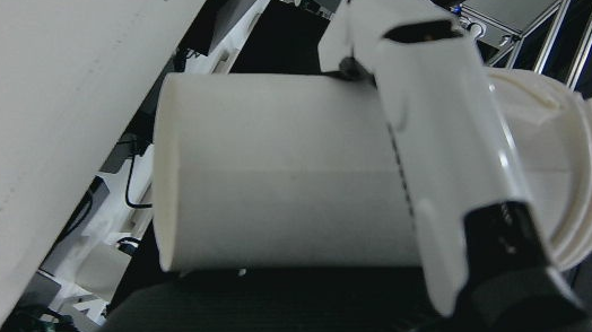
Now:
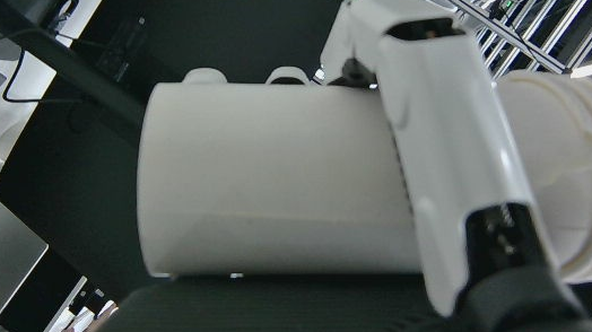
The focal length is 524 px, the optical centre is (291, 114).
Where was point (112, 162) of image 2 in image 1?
hidden
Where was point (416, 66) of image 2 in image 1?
moved
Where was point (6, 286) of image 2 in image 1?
out of view
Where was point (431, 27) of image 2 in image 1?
on the gripper
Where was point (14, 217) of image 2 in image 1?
out of view
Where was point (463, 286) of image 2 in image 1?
on the gripper
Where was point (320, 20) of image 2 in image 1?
hidden
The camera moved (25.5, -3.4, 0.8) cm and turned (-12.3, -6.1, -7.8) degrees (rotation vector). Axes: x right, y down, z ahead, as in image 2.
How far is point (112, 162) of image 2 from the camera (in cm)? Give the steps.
Match in image 1: hidden, so can't triangulate
Depth ≈ 74.0 cm
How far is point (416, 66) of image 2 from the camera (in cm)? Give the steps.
Match in image 1: it moved, so can't triangulate
Depth ≈ 10.3 cm
